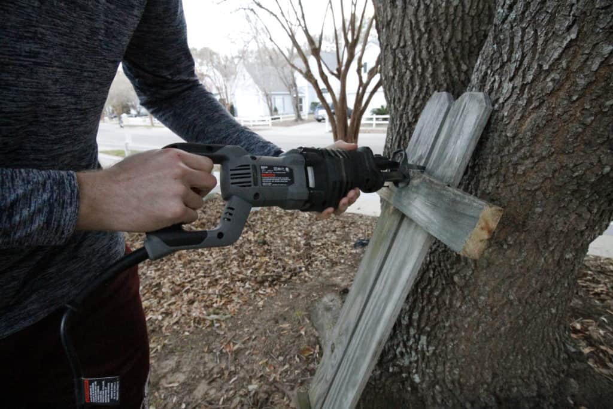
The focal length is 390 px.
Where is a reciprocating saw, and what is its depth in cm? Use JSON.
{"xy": [277, 187], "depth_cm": 63.2}
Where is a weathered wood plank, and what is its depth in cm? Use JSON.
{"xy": [445, 213], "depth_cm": 59.6}
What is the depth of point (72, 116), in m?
0.584
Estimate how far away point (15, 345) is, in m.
0.632
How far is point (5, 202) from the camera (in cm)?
41.9
